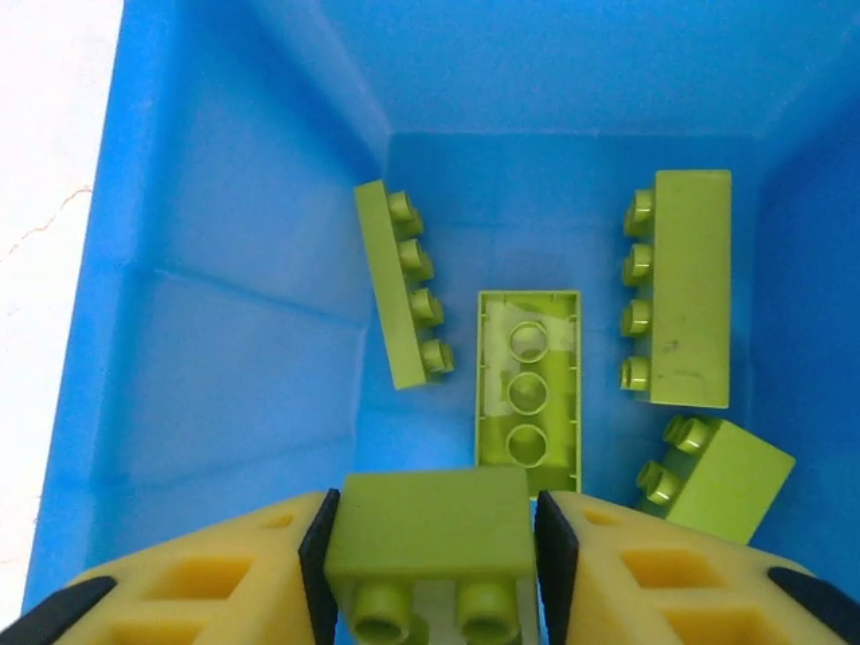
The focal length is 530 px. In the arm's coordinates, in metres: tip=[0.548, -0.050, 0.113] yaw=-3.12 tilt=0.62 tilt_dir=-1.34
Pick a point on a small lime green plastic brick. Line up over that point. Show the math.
Small lime green plastic brick: at (430, 539)
Spot straight below the gripper: (439, 518)
Offset right in the picture ≈ 0.001 m
Offset up in the picture ≈ 0.000 m
Picture right, in the arm's axes = (cos(yaw), sin(yaw)) = (cos(-3.12), sin(-3.12)) = (-1.000, -0.022)
Picture up, in the arm's axes = (-sin(yaw), cos(yaw)) = (0.022, -1.000)
Move = offset right · picture right + offset up · picture up = 0.001 · (-1.000, -0.022) + 0.000 · (0.022, -1.000) = (-0.001, 0.000) m
Target = tip + move = (0.548, -0.050) + (-0.001, 0.000) = (0.547, -0.050) m
Distance to move = √((-0.001)² + 0.000²) = 0.001 m
Lined up already (within 0.02 m)? 0.001 < 0.02, so yes
